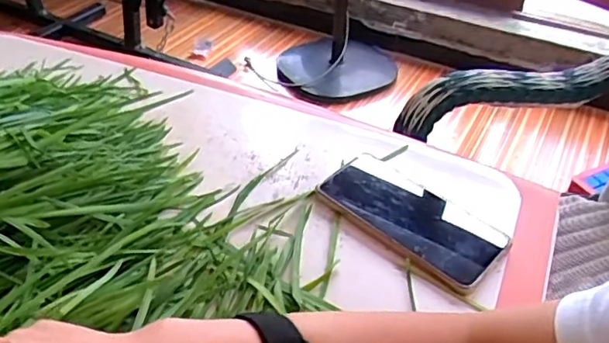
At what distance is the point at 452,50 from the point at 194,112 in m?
1.911

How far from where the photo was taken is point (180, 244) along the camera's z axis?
48.8 cm

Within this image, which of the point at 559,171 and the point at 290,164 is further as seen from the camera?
the point at 559,171

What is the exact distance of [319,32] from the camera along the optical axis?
2.637 m

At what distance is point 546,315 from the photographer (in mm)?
317

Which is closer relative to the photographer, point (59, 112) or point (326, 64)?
point (59, 112)

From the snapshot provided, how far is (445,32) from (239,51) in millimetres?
901

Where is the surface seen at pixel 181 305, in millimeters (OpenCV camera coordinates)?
(-95, 103, 439)

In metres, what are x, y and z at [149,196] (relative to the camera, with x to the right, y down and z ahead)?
(-0.140, 0.023, 0.515)

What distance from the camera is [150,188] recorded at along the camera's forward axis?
20.86 inches

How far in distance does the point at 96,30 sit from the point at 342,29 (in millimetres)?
1116

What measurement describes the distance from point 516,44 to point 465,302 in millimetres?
1915

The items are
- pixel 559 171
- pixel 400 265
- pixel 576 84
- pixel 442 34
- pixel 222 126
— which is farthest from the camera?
pixel 442 34

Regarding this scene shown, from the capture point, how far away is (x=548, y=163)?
1833 mm

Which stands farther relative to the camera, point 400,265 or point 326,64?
point 326,64

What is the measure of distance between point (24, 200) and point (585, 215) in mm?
953

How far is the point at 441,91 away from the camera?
33.75 inches

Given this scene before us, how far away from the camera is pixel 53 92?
60.5 centimetres

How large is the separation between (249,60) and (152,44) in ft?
1.385

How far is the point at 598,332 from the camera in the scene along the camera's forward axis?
27.9 centimetres

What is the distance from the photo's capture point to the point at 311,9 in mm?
2628

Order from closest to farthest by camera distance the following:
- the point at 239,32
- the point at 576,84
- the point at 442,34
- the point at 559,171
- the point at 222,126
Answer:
the point at 222,126 → the point at 576,84 → the point at 559,171 → the point at 442,34 → the point at 239,32

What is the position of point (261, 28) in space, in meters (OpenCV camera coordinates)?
(-0.201, -0.669, 2.656)
